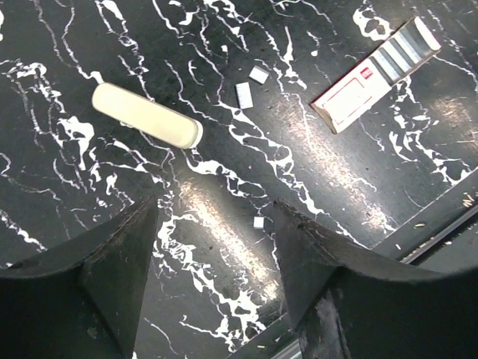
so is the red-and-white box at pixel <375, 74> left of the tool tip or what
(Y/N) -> N
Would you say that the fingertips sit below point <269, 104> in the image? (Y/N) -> Y
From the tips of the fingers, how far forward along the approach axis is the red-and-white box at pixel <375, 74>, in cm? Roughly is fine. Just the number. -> 19
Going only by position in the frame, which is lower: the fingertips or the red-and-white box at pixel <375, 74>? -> the fingertips
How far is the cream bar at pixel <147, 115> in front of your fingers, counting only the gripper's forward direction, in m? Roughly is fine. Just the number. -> 0.14
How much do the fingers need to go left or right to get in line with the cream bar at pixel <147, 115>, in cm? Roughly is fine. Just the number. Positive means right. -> -6
